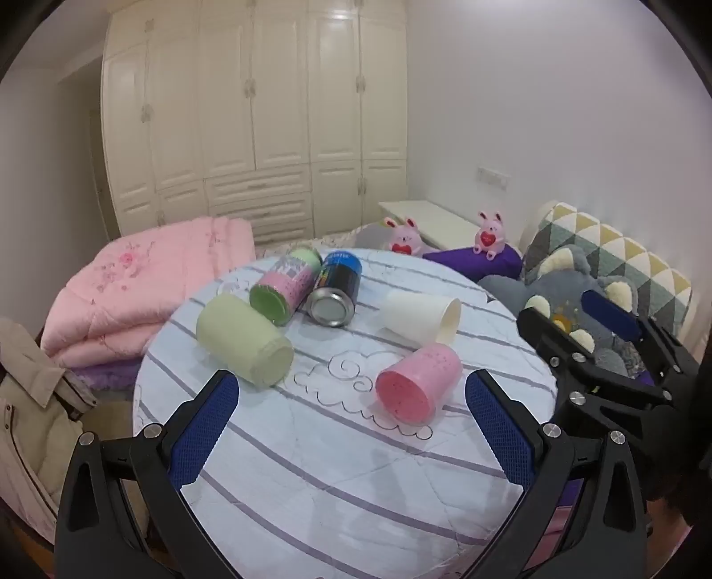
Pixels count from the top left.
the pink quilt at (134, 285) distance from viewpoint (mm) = 753
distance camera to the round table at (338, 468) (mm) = 205
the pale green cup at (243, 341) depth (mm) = 264
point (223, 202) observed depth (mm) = 1781
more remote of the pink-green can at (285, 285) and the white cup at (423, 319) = pink-green can
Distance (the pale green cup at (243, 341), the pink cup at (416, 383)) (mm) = 174
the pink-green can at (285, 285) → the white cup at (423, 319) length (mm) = 181
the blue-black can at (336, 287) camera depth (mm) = 349
